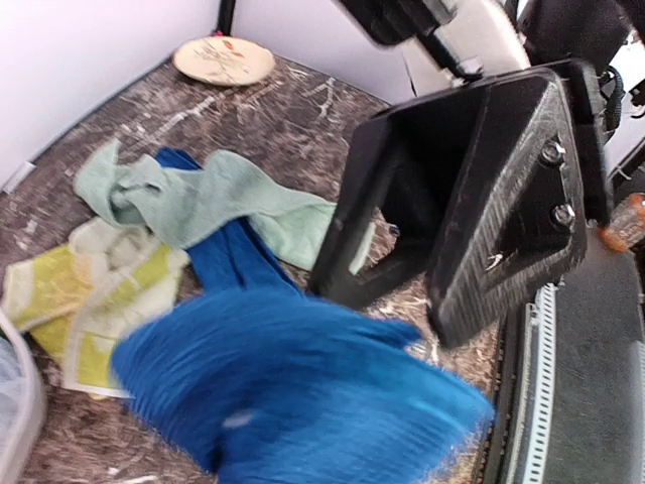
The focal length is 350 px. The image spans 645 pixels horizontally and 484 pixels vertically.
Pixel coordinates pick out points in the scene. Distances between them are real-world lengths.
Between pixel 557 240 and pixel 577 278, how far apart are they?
0.636 m

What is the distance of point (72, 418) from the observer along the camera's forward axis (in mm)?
246

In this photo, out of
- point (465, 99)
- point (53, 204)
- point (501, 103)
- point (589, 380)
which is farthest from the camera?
point (589, 380)

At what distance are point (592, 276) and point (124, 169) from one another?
33.46 inches

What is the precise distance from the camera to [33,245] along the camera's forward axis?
1.059 ft

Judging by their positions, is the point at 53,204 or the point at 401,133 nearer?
the point at 401,133

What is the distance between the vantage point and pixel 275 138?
52.3 cm

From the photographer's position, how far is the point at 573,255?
90 mm

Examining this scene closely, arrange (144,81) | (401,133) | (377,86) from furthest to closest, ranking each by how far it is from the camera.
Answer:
(377,86) → (144,81) → (401,133)

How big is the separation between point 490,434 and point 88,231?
53.6 centimetres

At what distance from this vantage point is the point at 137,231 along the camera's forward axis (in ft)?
1.177

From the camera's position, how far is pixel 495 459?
32.6 centimetres

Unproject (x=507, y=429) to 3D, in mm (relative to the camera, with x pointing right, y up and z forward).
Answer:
(248, -238, 351)

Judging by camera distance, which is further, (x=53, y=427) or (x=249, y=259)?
(x=249, y=259)

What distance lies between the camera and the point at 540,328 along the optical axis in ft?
1.477

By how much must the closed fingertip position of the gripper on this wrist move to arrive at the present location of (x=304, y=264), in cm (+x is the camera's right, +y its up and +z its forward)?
(-1.3, 2.8, 31.8)

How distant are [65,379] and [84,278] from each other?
0.106 m

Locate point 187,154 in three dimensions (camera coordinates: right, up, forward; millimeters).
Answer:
(-178, 124, 455)

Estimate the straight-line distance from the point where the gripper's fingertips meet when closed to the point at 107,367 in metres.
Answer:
0.267

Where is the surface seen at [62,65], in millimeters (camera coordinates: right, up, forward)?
(-377, 267, 376)

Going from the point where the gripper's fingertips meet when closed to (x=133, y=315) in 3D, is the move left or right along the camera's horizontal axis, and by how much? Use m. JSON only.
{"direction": "left", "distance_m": 0.180}

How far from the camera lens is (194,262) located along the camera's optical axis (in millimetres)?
359

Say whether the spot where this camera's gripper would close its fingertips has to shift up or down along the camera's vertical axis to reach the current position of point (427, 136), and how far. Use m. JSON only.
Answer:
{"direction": "up", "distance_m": 0.097}

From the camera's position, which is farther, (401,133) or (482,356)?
(482,356)

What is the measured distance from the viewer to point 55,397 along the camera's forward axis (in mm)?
251

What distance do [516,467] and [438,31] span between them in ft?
1.534

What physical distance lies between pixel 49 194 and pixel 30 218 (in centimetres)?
4.4
